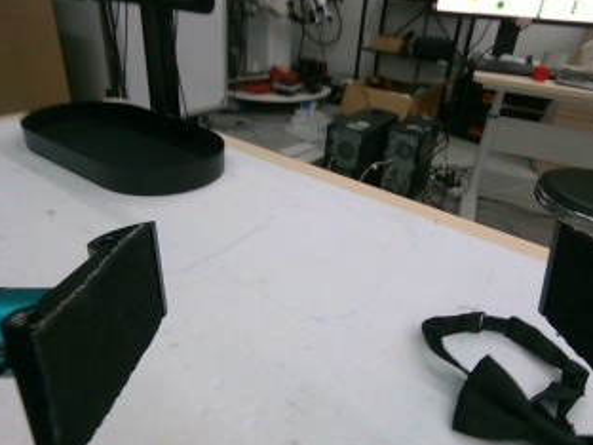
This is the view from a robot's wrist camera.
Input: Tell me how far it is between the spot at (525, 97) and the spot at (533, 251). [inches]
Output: 93.2 in
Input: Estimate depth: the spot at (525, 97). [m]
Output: 2.364 m
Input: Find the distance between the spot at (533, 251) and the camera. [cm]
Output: 40.9 cm
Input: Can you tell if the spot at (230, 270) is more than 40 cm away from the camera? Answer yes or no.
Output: no
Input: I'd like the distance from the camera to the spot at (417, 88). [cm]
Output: 287.0 cm
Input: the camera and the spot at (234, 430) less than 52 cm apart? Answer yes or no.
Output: yes
